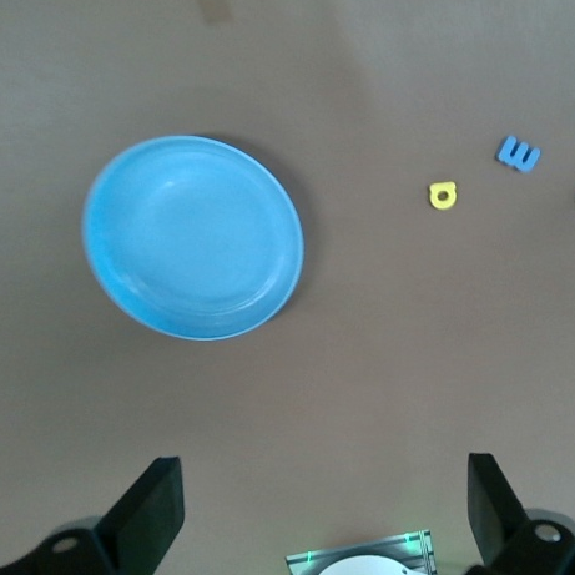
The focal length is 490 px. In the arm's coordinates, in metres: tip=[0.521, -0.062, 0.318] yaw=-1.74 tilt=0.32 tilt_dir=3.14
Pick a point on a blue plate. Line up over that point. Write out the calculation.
Blue plate: pixel (193, 238)
Spot straight below the gripper: (326, 209)
Gap right in the picture ≈ -0.130 m
Gap up in the picture ≈ -0.022 m
Picture right, in the arm's axes = (cos(yaw), sin(yaw)) = (cos(-1.74), sin(-1.74)) = (-0.168, -0.986)
Picture up, in the arm's axes = (-sin(yaw), cos(yaw)) = (0.986, -0.168)
Move = gap right · picture right + gap up · picture up = -0.130 · (-0.168, -0.986) + (-0.022) · (0.986, -0.168) = (0.000, 0.132) m
Target = tip + move = (0.521, -0.062) + (0.000, 0.132) = (0.521, 0.070) m
Length of the move = √(0.000² + 0.132²) = 0.132 m
Lined up before moving (within 0.02 m)? 0.132 ≥ 0.02, so no
